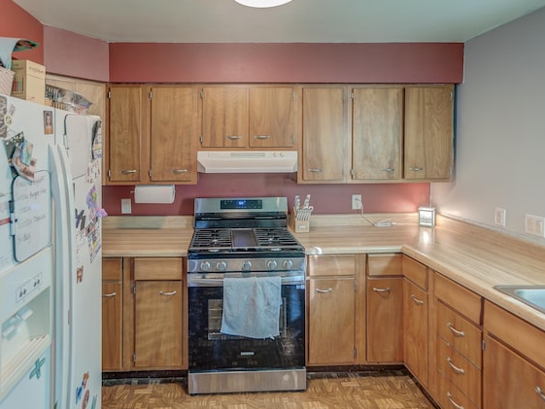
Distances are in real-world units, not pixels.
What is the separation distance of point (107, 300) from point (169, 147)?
1.10 m

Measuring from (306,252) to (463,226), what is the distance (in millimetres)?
1165

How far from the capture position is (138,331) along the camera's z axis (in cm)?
291

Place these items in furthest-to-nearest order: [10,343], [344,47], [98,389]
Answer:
1. [344,47]
2. [98,389]
3. [10,343]

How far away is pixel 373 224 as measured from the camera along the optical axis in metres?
3.62

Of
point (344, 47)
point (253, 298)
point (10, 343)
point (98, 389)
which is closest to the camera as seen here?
point (10, 343)

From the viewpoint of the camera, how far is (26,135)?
127 centimetres

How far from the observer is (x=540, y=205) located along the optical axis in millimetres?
2434

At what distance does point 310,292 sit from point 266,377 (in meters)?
0.58

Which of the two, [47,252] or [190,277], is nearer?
[47,252]

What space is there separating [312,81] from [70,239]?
219cm

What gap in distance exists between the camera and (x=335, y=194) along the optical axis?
3.64 meters

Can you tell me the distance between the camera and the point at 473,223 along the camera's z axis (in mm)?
3070

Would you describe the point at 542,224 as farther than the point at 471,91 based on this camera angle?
No

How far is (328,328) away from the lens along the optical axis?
2.95 metres

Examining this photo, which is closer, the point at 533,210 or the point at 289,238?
the point at 533,210

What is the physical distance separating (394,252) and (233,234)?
113cm

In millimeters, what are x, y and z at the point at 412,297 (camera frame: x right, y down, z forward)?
(857, 571, 2791)

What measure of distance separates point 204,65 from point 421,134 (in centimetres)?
162

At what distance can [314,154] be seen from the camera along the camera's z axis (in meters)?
3.29

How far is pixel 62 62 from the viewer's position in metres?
2.95

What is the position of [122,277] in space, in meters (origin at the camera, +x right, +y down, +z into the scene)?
(-0.93, 0.45, 2.88)

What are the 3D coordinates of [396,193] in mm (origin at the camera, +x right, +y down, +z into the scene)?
(1000, -86, 3668)
